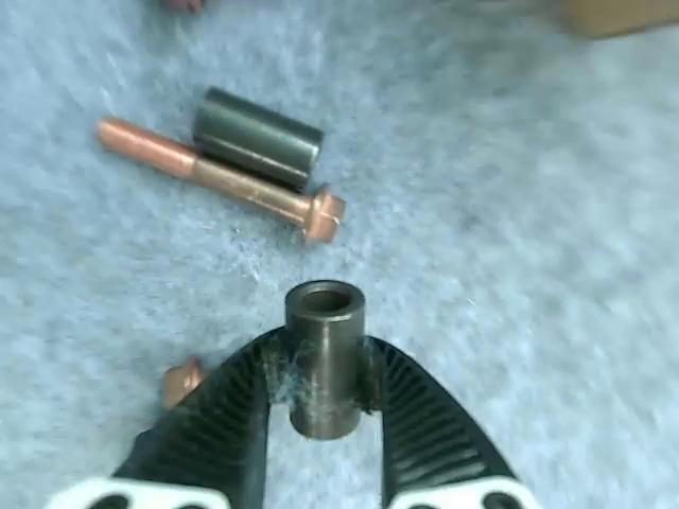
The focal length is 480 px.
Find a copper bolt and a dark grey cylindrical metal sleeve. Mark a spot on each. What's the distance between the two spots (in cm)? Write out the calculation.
Copper bolt: at (316, 214), depth: about 13.5 cm
Dark grey cylindrical metal sleeve: at (272, 145), depth: about 13.0 cm
Offset across the image: about 2.2 cm
Depth offset = 13.5 - 13.0 = 0.5 cm
Total distance = sqrt(offset across the image^2 + depth offset^2) = sqrt(2.2^2 + 0.5^2) = 2.3 cm
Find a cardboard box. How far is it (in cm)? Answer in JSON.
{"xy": [595, 18], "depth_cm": 12.4}
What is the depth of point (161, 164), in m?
0.14
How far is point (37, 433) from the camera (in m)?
0.17
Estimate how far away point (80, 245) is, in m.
0.15
